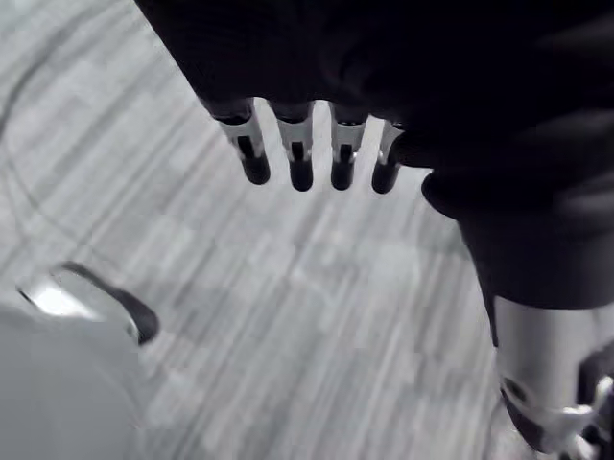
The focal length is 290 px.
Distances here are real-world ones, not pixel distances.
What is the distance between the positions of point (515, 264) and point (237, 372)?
0.586m

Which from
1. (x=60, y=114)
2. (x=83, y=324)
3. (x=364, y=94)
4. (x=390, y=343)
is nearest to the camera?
(x=364, y=94)

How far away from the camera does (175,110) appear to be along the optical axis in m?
0.572

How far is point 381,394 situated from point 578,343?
2.200 feet

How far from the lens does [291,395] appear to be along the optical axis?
0.618 m

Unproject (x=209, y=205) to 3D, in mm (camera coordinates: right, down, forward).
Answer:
(-213, -68, 587)

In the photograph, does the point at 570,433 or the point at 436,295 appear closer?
the point at 570,433

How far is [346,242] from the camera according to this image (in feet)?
2.347

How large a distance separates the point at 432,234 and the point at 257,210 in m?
0.504

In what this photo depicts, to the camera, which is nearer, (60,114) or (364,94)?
(364,94)

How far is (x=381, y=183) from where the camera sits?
198 millimetres

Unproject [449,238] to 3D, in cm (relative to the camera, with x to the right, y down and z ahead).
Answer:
(39.4, -0.2, 85.4)

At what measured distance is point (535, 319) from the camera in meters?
0.120

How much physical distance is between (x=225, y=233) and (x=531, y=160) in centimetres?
57.0

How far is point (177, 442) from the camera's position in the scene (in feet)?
1.723

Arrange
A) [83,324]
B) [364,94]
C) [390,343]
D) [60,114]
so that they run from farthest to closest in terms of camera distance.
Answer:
[390,343] → [60,114] → [83,324] → [364,94]

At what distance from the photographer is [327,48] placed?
2.62 inches

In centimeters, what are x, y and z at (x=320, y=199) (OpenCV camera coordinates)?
(1.4, -9.4, 69.5)

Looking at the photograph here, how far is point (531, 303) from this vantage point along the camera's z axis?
0.118 m

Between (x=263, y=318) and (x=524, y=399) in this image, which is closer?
(x=524, y=399)

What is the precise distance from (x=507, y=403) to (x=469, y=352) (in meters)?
0.791

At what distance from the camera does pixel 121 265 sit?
1.696 ft

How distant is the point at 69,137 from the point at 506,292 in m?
0.654
